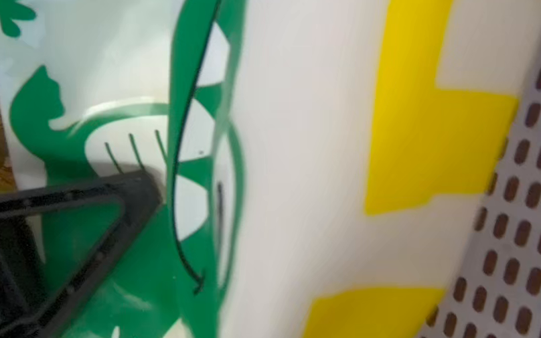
point [234, 332] depth estimate: 0.065 metres.
depth difference (point [155, 328] farther than point [141, 46]): 0.030 metres.
measured depth of point [110, 183]: 0.174 metres.
point [122, 312] or point [144, 19] farther away: Point [122, 312].
